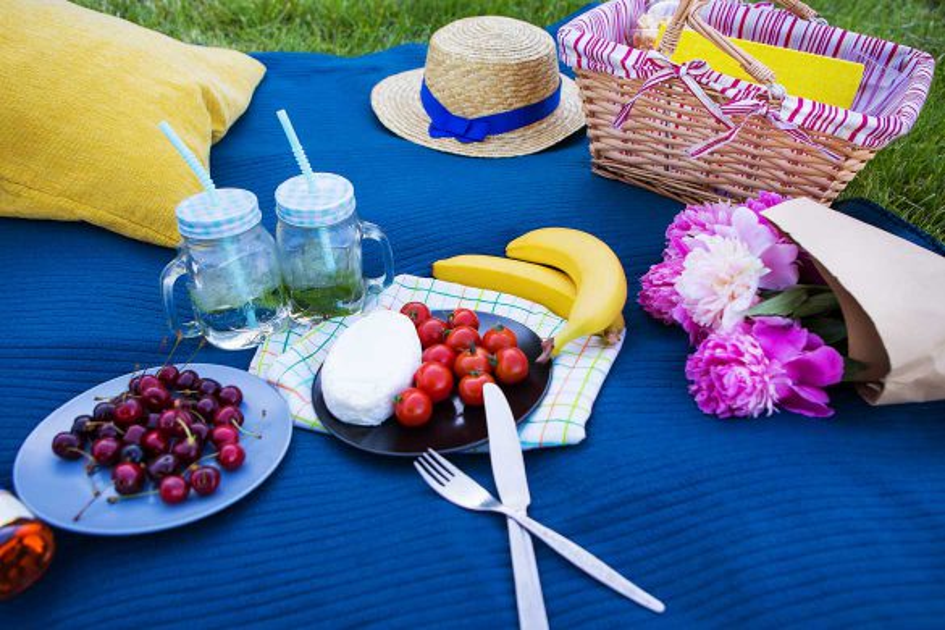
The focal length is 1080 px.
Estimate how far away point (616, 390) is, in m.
0.980
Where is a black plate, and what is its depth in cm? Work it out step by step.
Position in the image: (445, 412)
Opposite edges: (346, 443), (550, 369)
Span in pixels = √((550 - 346)² + (443 - 369)²) = 217 px
Real span ≈ 18.3 cm
Distance from the camera = focal length × real span / span in pixels = 1080 × 18.3 / 217 = 91.1 cm
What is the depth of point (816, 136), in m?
1.060
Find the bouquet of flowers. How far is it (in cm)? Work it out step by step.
Position in the image: (747, 312)
Opposite edges: (685, 209), (810, 415)
Span in pixels = √((810 - 685)² + (415 - 209)²) = 241 px
Real span ≈ 21.3 cm
Distance from the camera = focal length × real span / span in pixels = 1080 × 21.3 / 241 = 95.5 cm
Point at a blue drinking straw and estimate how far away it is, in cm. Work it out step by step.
Position in the image: (215, 202)
Opposite edges: (167, 121), (257, 325)
Span in pixels = √((257 - 167)² + (325 - 121)²) = 223 px
Real span ≈ 19.0 cm
Distance from the camera = focal length × real span / span in pixels = 1080 × 19.0 / 223 = 92.0 cm
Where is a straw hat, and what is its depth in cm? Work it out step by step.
Position in the image: (483, 89)
Opposite edges: (372, 99), (575, 86)
Span in pixels = √((575 - 372)² + (99 - 86)²) = 203 px
Real span ≈ 26.1 cm
Distance from the camera = focal length × real span / span in pixels = 1080 × 26.1 / 203 = 138.9 cm
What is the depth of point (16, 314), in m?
1.039
